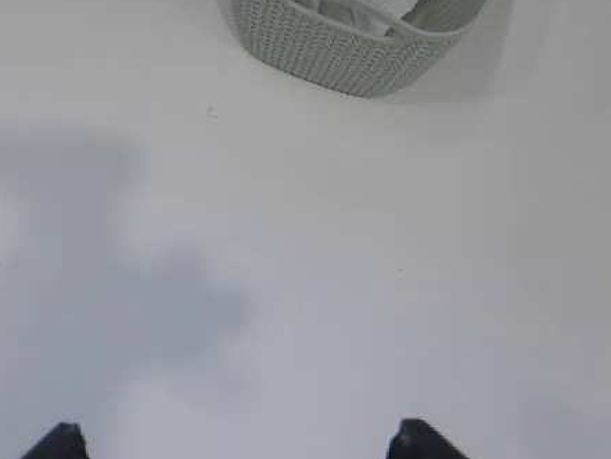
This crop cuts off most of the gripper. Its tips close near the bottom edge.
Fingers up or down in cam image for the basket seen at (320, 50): up
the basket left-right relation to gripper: right
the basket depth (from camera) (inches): 16.2
